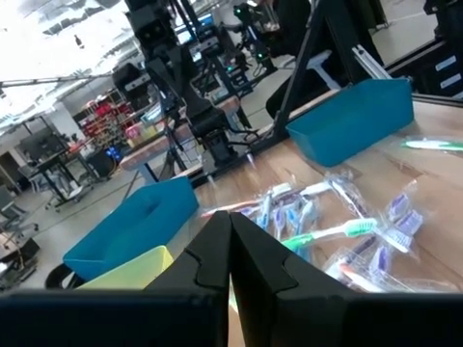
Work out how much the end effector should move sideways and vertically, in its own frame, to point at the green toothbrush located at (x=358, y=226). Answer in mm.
To center the green toothbrush located at (x=358, y=226) on the tool axis, the gripper moves 156 millimetres right and 111 millimetres down.
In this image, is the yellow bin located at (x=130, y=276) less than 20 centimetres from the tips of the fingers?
nope
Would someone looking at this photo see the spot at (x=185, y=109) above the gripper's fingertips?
Yep.
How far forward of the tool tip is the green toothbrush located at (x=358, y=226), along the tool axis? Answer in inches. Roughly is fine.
The axial distance from the jaws to the green toothbrush located at (x=358, y=226) is 8 inches.
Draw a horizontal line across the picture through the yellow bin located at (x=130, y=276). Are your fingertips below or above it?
The fingertips appear above the yellow bin located at (x=130, y=276) in the picture.
